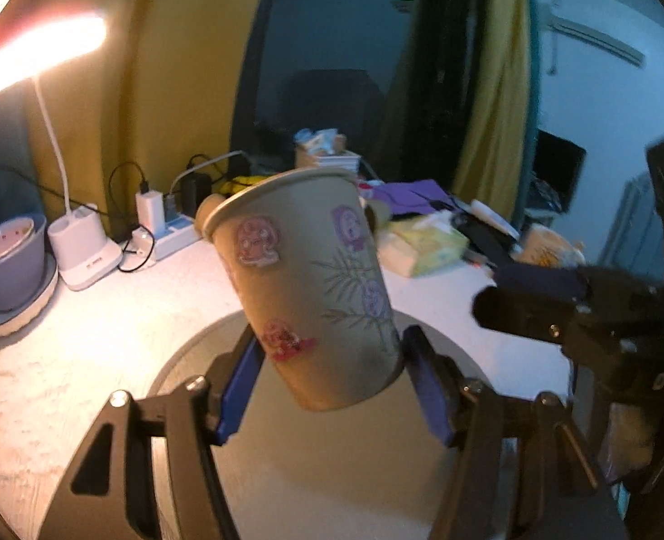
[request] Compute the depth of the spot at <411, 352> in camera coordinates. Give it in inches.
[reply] Somewhere near 4.1 in.
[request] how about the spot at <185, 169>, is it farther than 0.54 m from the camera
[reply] nope
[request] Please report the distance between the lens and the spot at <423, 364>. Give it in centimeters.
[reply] Its depth is about 9.1 cm.
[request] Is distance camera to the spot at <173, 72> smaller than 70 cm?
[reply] yep
